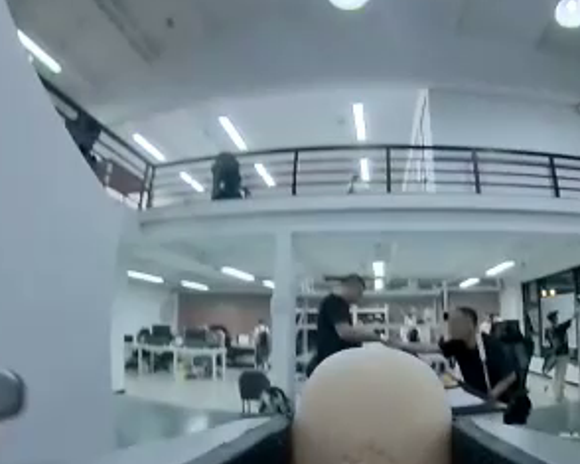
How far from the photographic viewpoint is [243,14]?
4477 millimetres

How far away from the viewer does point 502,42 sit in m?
3.717

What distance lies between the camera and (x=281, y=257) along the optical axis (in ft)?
12.432

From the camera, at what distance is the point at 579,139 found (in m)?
3.285

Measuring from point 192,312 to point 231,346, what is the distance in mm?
1394

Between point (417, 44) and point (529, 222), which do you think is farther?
point (417, 44)

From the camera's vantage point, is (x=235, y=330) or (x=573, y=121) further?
(x=235, y=330)

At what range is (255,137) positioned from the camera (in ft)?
22.888

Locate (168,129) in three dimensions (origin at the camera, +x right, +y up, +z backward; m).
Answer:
(-2.843, 2.362, -6.983)

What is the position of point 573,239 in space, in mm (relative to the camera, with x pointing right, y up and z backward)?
(3965, 20, -3023)

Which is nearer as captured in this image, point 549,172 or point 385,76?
point 549,172

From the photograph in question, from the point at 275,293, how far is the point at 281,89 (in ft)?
10.477

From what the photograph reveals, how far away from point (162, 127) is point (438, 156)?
6.029 m

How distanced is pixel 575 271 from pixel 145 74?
29.941 feet

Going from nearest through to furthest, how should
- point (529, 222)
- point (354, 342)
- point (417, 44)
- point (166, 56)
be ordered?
point (354, 342) → point (529, 222) → point (417, 44) → point (166, 56)

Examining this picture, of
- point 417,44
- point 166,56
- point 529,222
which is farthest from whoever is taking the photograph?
point 166,56

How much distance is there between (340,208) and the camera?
366.8 cm

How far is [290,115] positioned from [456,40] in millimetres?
3460

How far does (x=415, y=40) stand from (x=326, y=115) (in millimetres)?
2365

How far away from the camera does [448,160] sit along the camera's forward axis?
3782 millimetres

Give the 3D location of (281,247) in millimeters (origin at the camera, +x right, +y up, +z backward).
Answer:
(-116, -196, -3825)

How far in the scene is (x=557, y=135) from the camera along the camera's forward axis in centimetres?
341.7

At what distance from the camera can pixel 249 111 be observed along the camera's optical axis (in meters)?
6.261
